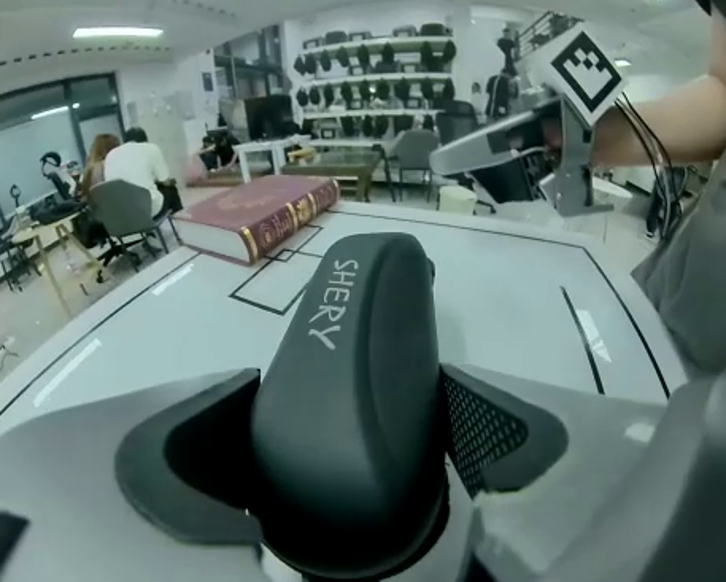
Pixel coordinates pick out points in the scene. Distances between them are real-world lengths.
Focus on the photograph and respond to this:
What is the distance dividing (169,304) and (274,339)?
0.421 feet

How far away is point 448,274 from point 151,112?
528.4 centimetres

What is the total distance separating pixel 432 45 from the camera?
1.66m

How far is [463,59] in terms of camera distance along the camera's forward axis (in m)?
1.83

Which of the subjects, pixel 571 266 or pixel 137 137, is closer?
pixel 571 266

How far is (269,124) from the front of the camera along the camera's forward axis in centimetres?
205.8

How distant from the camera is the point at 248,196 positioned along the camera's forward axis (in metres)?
0.31

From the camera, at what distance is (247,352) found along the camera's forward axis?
170 mm

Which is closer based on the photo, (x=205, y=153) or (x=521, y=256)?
(x=521, y=256)

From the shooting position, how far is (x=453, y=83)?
75.80 inches

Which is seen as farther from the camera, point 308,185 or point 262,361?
point 308,185

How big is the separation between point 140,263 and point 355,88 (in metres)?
2.97

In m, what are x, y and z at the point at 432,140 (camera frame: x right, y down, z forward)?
(0.681, -1.388, 1.937)

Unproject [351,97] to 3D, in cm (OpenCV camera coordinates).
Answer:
(-11.3, -230.6, 231.0)

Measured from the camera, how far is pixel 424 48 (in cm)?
168.7

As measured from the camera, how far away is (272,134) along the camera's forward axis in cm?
214.0

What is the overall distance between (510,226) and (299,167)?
4.687 ft
